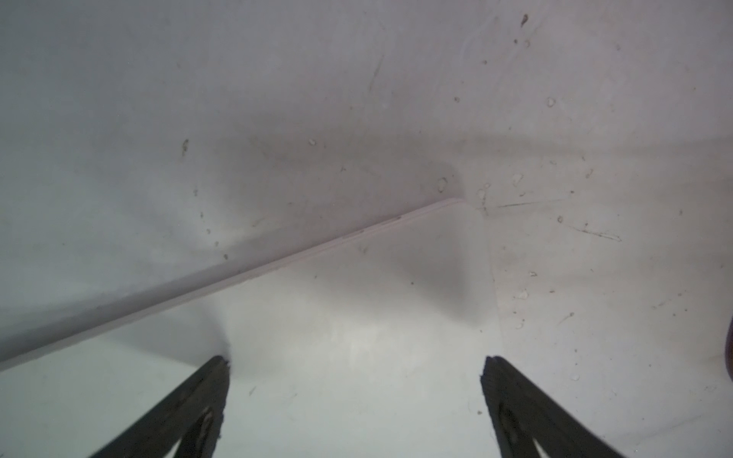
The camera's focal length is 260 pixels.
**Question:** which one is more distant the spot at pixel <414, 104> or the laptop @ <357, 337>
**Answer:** the laptop @ <357, 337>

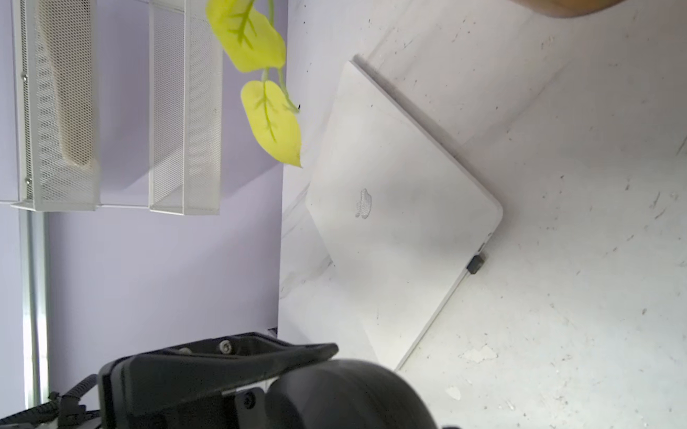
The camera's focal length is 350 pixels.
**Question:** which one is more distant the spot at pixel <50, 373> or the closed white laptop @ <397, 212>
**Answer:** the spot at pixel <50, 373>

